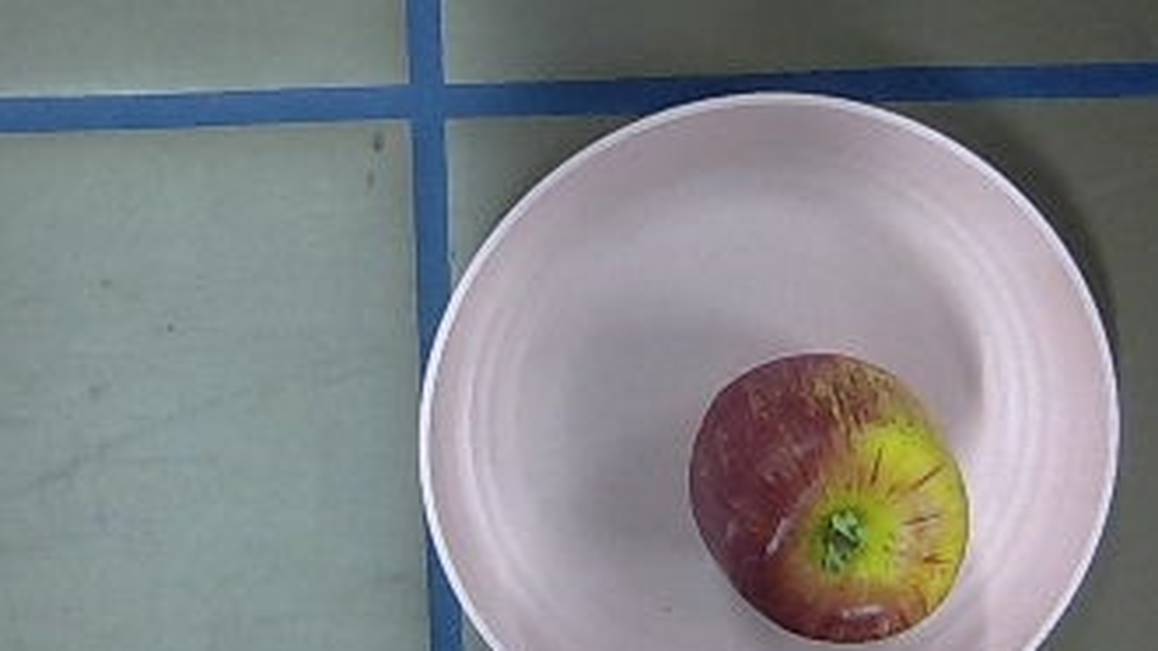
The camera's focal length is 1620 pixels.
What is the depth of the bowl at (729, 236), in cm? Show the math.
True size ≈ 19.8 cm
Edges: (421, 435), (1117, 435)
Apparent size = 1117 - 421 = 696 px
Distance = focal length · true size / apparent size = 1620 · 19.8 / 696 = 46.1 cm
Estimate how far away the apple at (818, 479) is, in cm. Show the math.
True size ≈ 7.6 cm
Edges: (761, 365), (894, 631)
Apparent size = √((894 - 761)² + (631 - 365)²) = 297 px
Distance = focal length · true size / apparent size = 1620 · 7.6 / 297 = 41.5 cm
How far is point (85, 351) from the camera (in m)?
0.476
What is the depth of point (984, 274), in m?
0.466
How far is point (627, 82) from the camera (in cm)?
46.9
